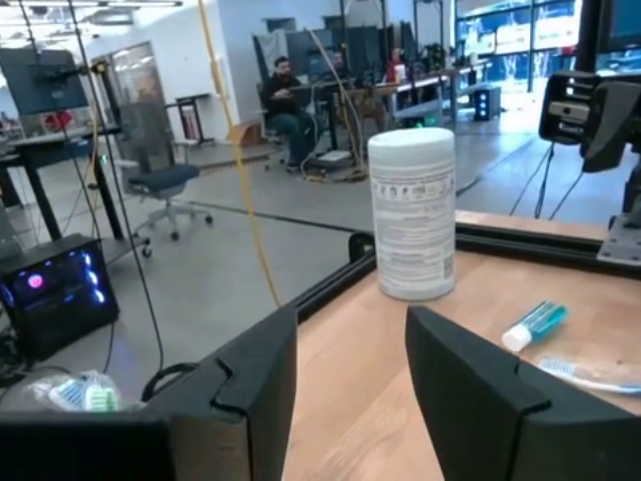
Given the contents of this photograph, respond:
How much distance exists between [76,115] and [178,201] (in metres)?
1.631

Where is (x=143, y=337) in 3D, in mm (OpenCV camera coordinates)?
(-897, 491, 2160)

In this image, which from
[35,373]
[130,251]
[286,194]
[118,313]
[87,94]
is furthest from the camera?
[286,194]

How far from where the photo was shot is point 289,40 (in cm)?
443.5

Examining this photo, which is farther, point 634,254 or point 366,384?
point 634,254

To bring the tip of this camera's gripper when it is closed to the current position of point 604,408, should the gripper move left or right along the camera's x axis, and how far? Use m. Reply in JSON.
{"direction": "right", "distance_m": 0.032}

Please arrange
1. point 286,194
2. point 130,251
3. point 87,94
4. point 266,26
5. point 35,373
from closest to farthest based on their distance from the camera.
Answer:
1. point 35,373
2. point 87,94
3. point 130,251
4. point 286,194
5. point 266,26

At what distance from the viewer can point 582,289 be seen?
0.557 meters

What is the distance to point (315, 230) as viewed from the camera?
10.699 ft

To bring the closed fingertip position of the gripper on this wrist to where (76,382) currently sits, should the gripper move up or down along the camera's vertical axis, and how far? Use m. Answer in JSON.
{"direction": "down", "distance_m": 0.058}

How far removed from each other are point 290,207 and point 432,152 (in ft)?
10.998

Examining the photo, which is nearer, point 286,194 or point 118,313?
point 118,313

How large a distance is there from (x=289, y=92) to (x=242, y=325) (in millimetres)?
2987

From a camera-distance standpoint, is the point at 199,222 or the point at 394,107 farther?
the point at 394,107

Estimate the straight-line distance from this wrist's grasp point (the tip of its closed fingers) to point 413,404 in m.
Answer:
0.339

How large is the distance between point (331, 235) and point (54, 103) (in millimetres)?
1956

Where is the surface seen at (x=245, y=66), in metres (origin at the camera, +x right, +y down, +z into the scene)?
(-0.995, -2.294, 5.683)

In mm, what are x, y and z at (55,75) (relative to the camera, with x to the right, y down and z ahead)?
(-1616, -1006, 2584)

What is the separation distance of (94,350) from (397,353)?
6.745 ft

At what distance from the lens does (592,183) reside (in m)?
3.371

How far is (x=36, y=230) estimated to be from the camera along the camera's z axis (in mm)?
3133

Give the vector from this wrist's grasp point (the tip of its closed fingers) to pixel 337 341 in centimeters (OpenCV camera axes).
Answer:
(1.2, 10.0, 40.7)

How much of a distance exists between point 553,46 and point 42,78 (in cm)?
497.9

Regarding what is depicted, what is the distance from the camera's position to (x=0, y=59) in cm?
232.8

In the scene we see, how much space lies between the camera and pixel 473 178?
368.5 cm

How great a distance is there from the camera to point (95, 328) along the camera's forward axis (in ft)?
7.465

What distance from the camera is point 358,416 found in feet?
1.324
